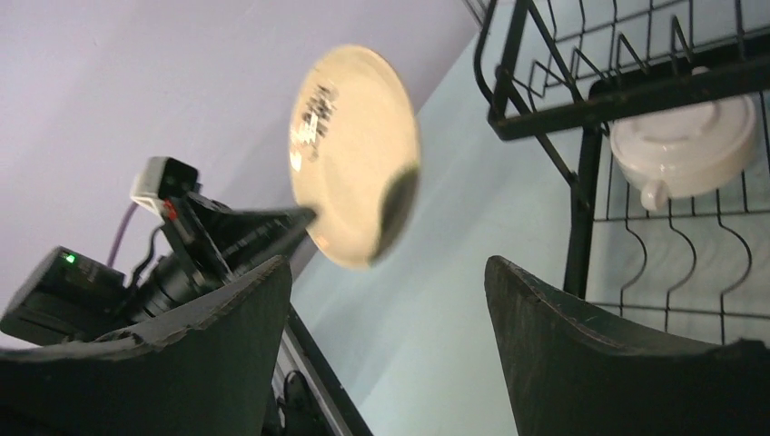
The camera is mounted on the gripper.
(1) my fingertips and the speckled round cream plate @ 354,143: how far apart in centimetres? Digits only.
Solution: 16.1
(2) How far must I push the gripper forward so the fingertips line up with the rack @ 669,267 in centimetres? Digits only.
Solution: 10.2
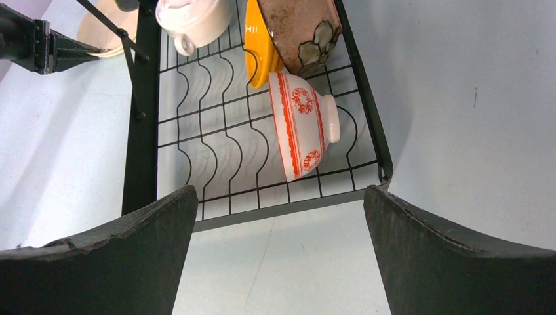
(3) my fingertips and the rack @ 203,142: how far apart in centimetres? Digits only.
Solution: 24.4
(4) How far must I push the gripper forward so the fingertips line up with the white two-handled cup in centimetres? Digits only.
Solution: 30.7
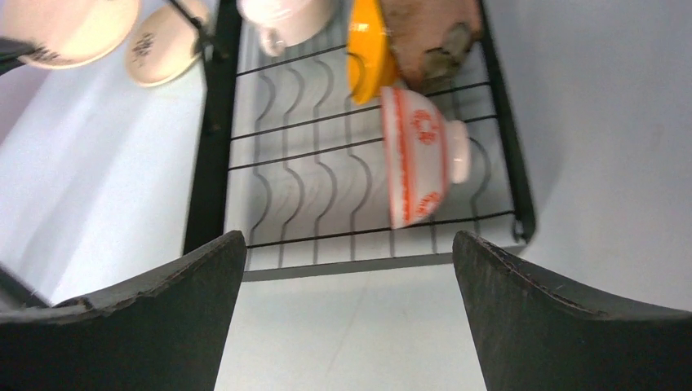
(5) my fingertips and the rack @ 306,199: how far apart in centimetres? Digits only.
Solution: 20.0
